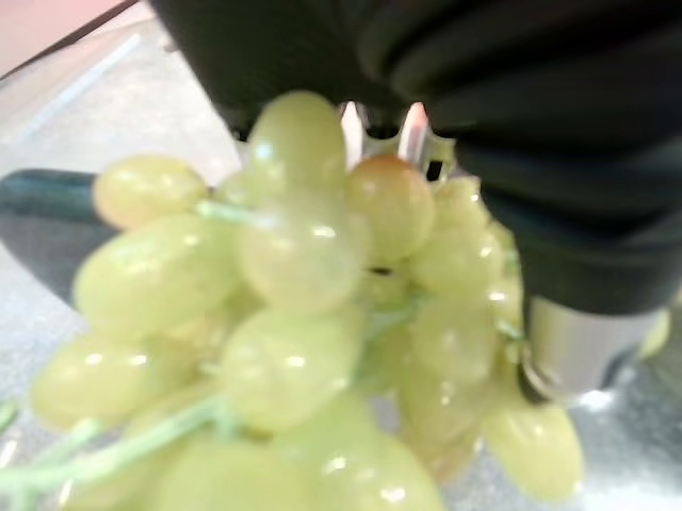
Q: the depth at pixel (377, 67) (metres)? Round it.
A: 0.06 metres.
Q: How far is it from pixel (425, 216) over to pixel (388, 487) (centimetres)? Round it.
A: 7 centimetres.
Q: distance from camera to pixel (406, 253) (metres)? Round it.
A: 0.10 metres.
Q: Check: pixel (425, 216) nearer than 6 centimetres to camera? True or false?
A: False.
